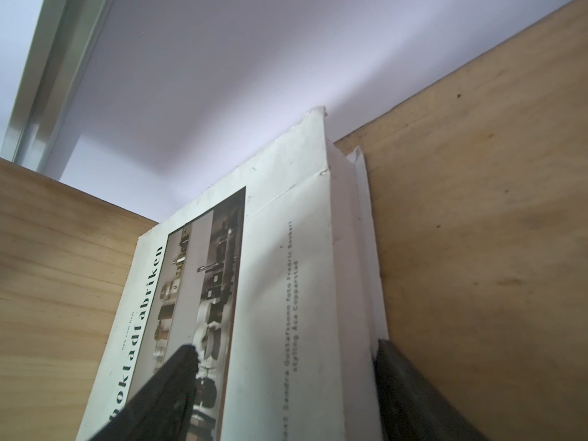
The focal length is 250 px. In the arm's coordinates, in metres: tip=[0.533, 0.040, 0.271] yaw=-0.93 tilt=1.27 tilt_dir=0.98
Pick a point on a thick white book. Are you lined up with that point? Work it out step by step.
Thick white book: pixel (278, 286)
Going straight down, the gripper lands at: (279, 355)
Offset right in the image ≈ 0.002 m
Offset up in the image ≈ 0.025 m
Image right, in the arm's axes = (cos(yaw), sin(yaw)) = (cos(-0.93), sin(-0.93)) = (0.598, -0.802)
Image up, in the arm's axes = (-sin(yaw), cos(yaw)) = (0.802, 0.598)
Move = offset right × image right + offset up × image up = 0.002 × (0.598, -0.802) + 0.025 × (0.802, 0.598) = (0.021, 0.013) m
Goal = tip + move = (0.533, 0.040) + (0.021, 0.013) = (0.554, 0.053) m
Length of the move = √(0.021² + 0.013²) = 0.025 m
Lined up (within 0.02 m)? 0.025 ≥ 0.02, so no
